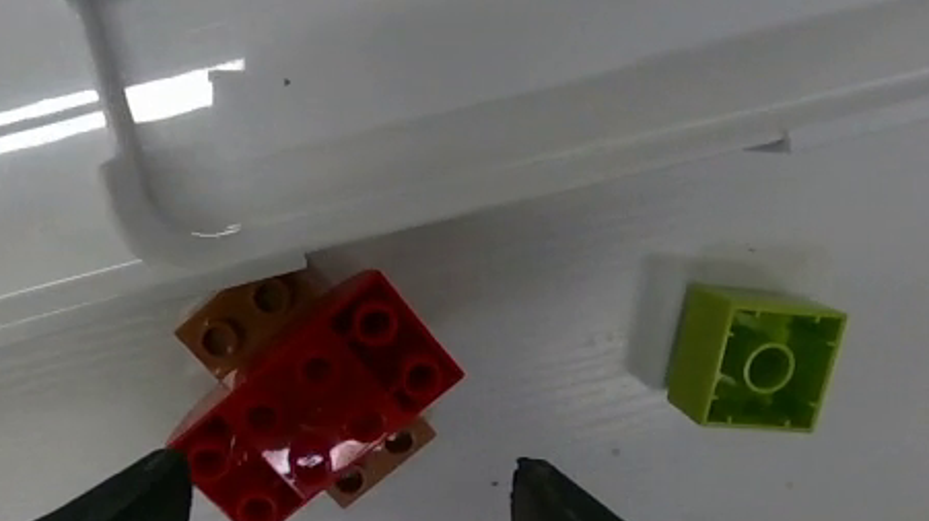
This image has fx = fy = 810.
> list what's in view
Toy bricks, white plastic bin, dark gripper tips
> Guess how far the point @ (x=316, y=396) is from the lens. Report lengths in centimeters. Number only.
17.8
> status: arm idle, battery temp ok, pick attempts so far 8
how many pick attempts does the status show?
The status shows 8 pick attempts so far.
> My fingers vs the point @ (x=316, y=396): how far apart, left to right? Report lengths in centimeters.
0.7 to the left
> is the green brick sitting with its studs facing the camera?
No, its hollow underside faces the camera.
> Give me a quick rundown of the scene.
A wrist camera looks down at a white surface beside what looks like a white plastic bin with a rounded inner corner. A red toy brick lies across brown brick on the left, and a green brick sits upside down on the right. Two dark gripper tips poke in at the bottom edge.
